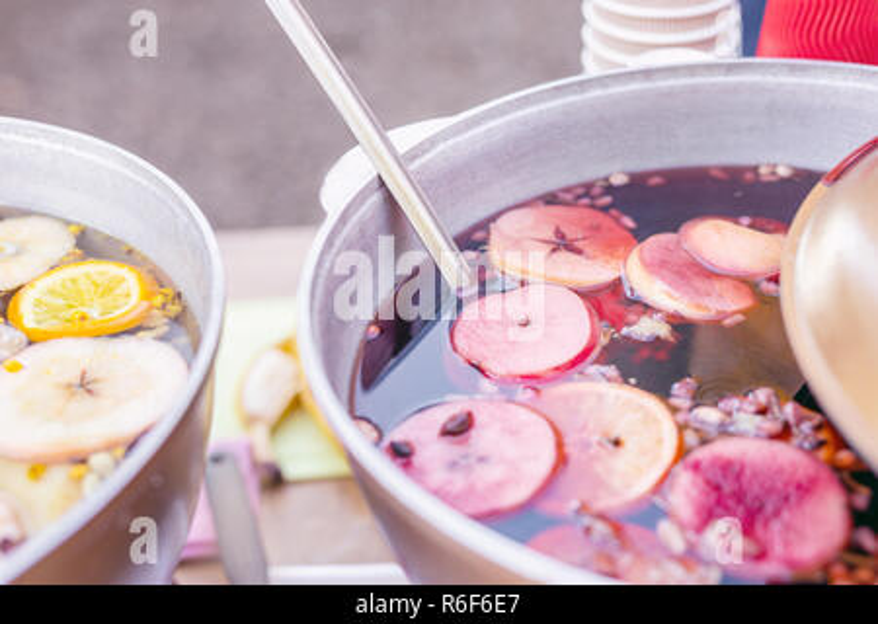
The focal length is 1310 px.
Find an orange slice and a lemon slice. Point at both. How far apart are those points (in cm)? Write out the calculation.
Orange slice: at (607, 445), depth ~ 49.5 cm
Lemon slice: at (82, 301), depth ~ 56.0 cm
Difference across the image ~ 22.3 cm
Depth difference = 56.0 - 49.5 = 6.5 cm
Total distance = sqrt(difference across the image**2 + depth difference**2) = sqrt(22.3**2 + 6.5**2) = 23.2 cm
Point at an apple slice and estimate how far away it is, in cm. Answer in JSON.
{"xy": [761, 506], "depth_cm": 46.2}
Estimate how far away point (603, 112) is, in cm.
59.3
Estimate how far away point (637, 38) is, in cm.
66.1
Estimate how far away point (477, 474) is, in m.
0.483
